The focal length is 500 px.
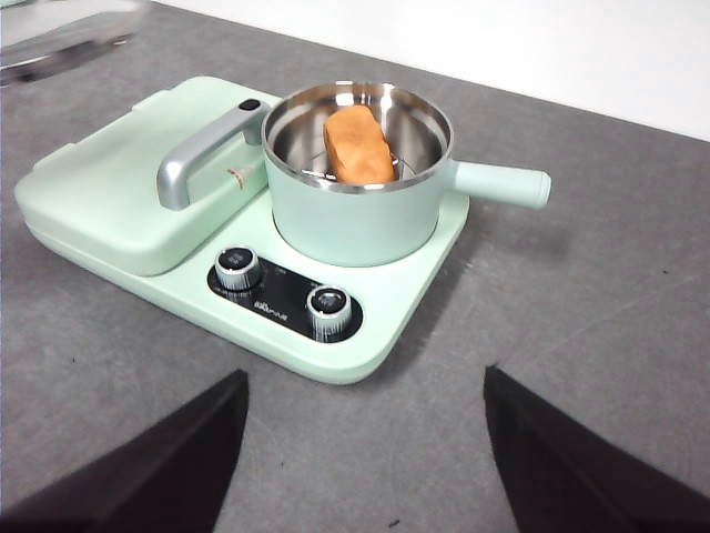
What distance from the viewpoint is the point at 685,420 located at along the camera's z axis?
395 mm

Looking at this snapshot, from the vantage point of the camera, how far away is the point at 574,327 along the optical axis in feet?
1.49

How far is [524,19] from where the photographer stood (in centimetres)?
69.8

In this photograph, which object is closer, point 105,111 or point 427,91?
point 105,111

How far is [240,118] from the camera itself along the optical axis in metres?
0.44

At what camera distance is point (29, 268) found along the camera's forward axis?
18.95 inches

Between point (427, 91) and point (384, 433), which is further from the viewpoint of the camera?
point (427, 91)

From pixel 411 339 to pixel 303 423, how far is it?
119 millimetres

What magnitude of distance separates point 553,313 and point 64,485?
1.471 feet

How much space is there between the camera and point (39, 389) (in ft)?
1.29

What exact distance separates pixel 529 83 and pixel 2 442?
2.469ft

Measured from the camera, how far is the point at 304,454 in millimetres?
365

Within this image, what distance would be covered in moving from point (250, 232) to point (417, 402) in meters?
0.20

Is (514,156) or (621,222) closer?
(621,222)

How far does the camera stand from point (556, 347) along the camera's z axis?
43.9 cm

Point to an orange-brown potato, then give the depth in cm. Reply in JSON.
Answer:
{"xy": [357, 143], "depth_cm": 40.3}

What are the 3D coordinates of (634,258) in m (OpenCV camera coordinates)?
(0.279, -0.007, 0.520)

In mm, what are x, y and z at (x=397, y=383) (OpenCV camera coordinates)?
(28, 97, 409)

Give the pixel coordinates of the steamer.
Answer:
(357, 183)
